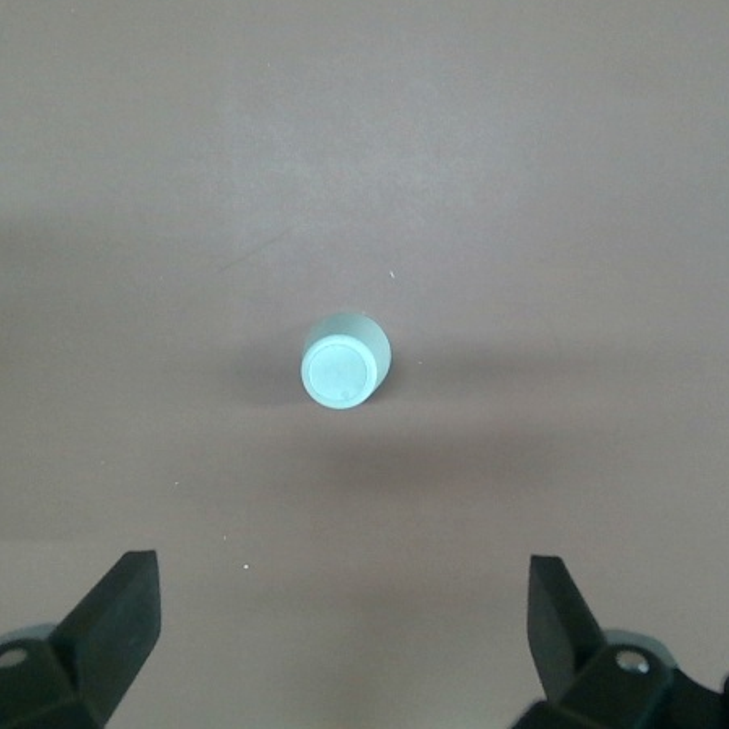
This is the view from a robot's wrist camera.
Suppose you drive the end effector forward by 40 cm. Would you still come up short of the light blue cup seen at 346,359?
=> no
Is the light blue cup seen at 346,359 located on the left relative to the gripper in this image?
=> yes
